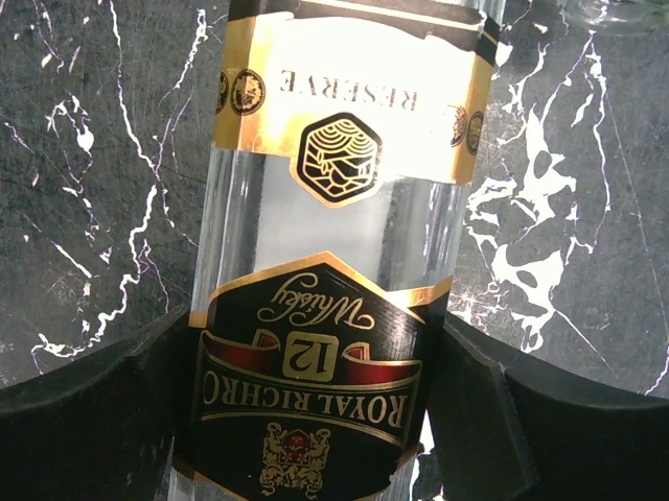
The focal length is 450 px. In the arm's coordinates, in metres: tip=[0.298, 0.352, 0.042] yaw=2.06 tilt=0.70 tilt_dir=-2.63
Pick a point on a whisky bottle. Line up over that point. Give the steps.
Whisky bottle: at (356, 75)
Going straight down, the gripper lands at: (307, 313)
Offset right in the picture ≈ 0.012 m
Offset up in the picture ≈ 0.065 m
Picture right, in the arm's axes = (cos(yaw), sin(yaw)) = (cos(2.06), sin(2.06)) = (-0.470, 0.883)
Picture up, in the arm's axes = (-sin(yaw), cos(yaw)) = (-0.883, -0.470)
Move = offset right × picture right + offset up × picture up = 0.012 × (-0.470, 0.883) + 0.065 × (-0.883, -0.470) = (-0.063, -0.020) m
New position = tip + move = (0.298, 0.352) + (-0.063, -0.020) = (0.235, 0.332) m
Distance to move = √((-0.063)² + (-0.020)²) = 0.066 m
Lined up before the move (within 0.02 m)? 0.066 ≥ 0.02, so no
